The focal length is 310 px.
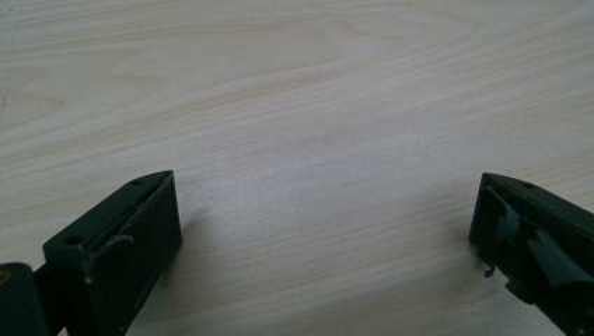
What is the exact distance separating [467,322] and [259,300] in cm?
6.1

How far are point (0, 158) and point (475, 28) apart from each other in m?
0.204

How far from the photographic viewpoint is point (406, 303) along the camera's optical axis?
0.297 feet

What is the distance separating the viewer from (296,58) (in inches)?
5.22

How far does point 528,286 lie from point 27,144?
0.547 ft

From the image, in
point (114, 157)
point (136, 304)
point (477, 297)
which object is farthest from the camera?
point (114, 157)

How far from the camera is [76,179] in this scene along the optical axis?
0.359 ft

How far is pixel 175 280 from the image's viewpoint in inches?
3.71

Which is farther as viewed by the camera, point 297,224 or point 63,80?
point 63,80

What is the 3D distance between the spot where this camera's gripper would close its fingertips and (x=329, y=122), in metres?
0.026

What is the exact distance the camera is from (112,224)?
0.063 meters

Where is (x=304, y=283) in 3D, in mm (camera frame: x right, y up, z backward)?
(2, -35, -93)

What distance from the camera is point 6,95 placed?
0.126 metres

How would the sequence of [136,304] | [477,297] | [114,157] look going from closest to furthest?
[136,304] → [477,297] → [114,157]

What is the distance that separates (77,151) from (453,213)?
5.42 inches

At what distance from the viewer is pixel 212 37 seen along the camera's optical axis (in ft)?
0.456

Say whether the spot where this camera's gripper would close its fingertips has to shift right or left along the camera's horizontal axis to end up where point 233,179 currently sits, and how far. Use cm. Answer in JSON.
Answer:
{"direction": "left", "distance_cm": 3.2}

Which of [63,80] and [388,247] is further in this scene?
[63,80]

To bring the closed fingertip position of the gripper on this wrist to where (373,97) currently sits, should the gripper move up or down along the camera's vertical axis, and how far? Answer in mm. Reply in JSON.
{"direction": "up", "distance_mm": 36}

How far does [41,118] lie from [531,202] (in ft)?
0.547

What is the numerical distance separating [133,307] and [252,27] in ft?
0.403

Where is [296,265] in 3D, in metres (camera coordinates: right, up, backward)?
(0.000, -0.030, -0.095)

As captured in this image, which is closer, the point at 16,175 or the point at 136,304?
the point at 136,304

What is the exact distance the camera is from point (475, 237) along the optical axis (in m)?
0.089

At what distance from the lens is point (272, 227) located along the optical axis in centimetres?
10.0

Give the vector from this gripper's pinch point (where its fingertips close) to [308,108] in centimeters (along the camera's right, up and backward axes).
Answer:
(-0.5, 3.1, -0.7)

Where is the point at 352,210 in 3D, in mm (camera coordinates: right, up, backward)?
(19, -14, -102)
